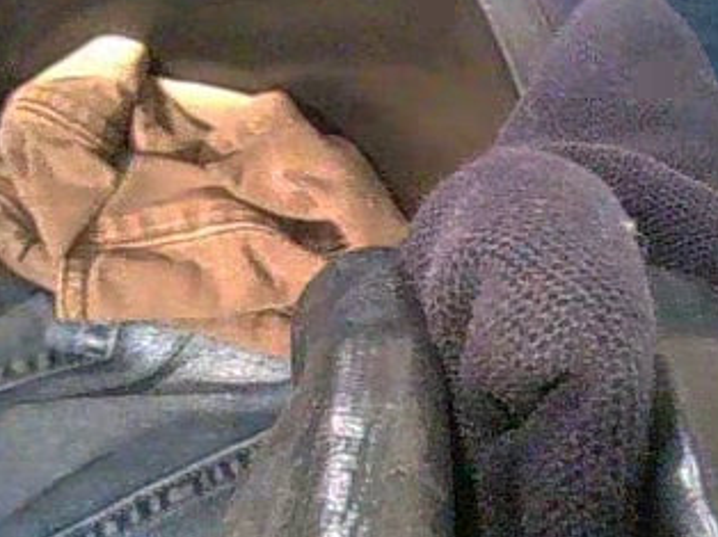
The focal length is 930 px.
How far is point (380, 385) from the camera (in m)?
0.067
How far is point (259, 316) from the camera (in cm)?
29.3
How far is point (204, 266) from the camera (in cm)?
29.9
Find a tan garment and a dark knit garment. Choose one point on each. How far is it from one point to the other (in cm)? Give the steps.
Tan garment: pixel (133, 197), depth ≈ 30.4 cm
Dark knit garment: pixel (602, 323), depth ≈ 6.6 cm
Difference in the image plane ≈ 10.9 cm
Depth difference = 30.4 − 6.6 = 23.8 cm
Total distance = √(difference in the image plane² + depth difference²) = √(10.9² + 23.8²) = 26.2 cm
